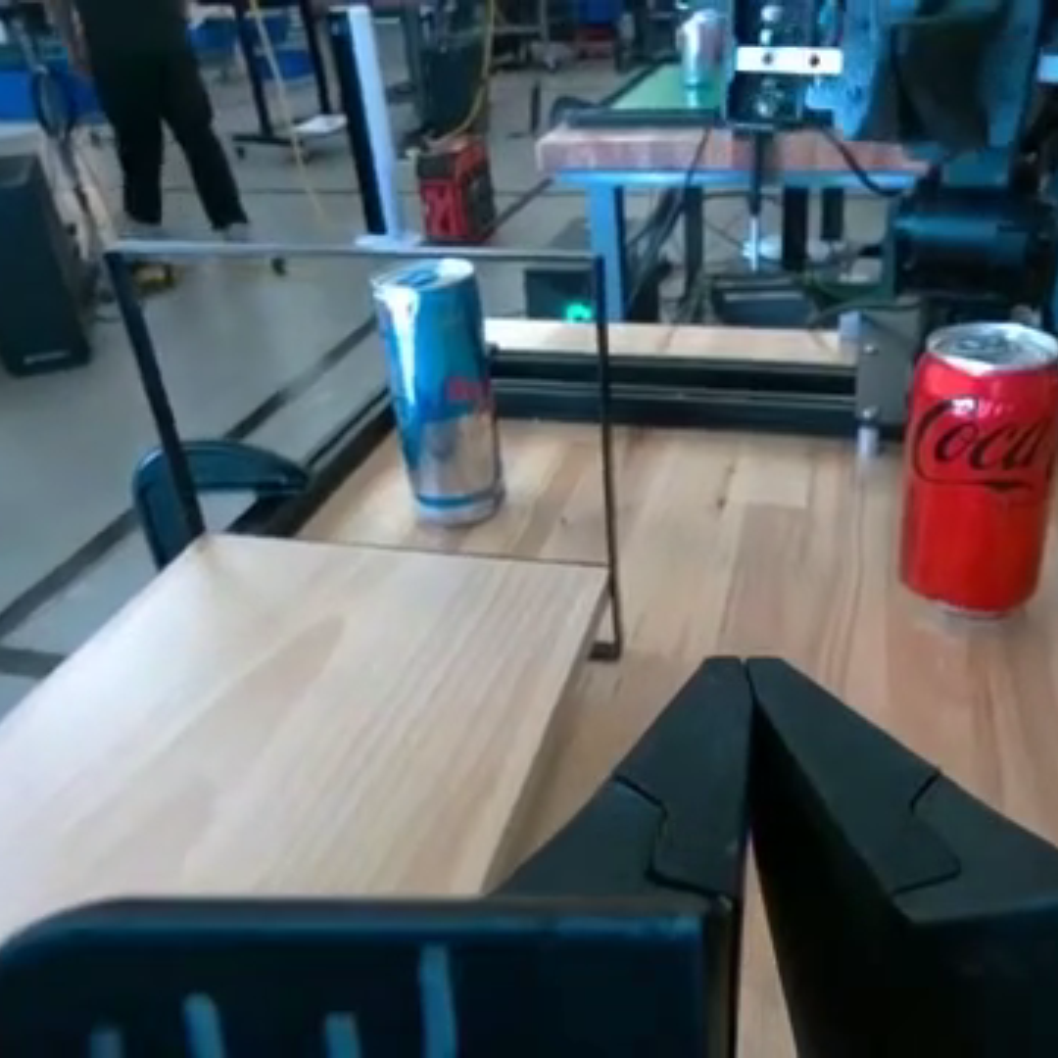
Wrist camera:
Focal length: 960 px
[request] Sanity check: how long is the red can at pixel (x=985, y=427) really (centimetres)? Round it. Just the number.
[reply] 13
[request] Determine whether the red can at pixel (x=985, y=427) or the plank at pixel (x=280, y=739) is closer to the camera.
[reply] plank
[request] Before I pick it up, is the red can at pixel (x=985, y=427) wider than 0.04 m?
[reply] Yes.
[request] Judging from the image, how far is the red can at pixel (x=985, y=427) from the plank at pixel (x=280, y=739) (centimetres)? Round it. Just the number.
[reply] 29
